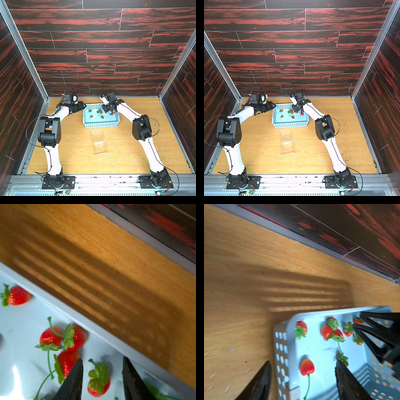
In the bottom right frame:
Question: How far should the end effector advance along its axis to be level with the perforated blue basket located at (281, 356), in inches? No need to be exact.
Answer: 2

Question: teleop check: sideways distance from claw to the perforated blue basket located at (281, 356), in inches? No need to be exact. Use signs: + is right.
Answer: -1

